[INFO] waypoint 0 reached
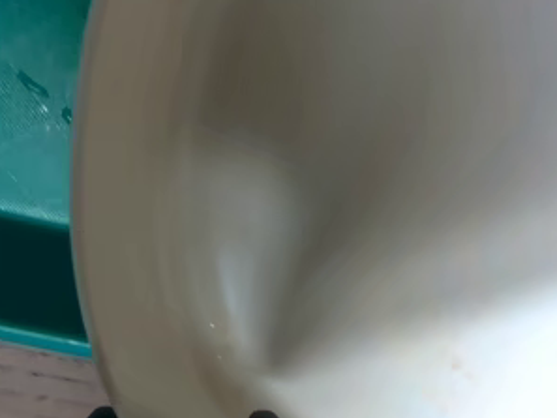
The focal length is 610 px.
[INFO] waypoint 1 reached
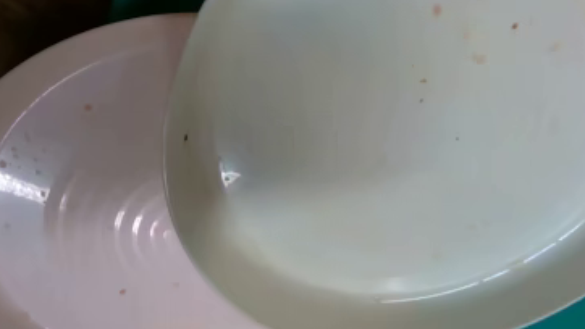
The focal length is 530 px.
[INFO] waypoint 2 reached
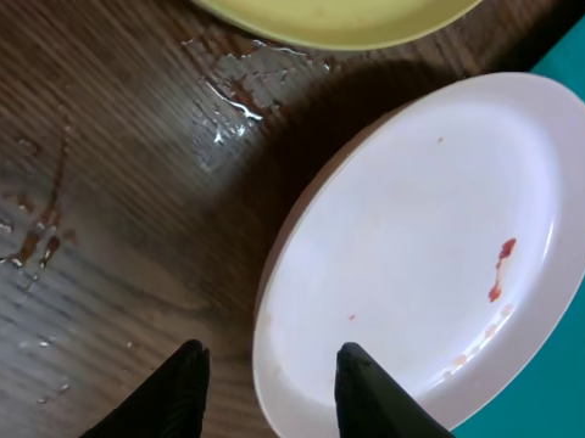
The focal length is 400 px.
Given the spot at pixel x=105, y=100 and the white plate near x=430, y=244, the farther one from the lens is the white plate near x=430, y=244.
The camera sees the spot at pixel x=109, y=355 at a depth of 0.163 metres.
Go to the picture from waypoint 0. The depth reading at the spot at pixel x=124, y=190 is 0.082 metres.
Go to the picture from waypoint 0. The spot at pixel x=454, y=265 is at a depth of 0.106 metres.
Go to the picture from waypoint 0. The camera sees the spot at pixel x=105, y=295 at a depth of 0.083 metres.
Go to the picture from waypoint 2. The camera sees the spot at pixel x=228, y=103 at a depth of 0.150 metres.
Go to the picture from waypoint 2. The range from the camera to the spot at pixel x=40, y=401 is 0.159 metres.
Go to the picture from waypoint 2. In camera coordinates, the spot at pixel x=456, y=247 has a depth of 0.198 metres.
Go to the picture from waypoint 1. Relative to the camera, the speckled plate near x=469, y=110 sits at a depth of 0.180 metres.
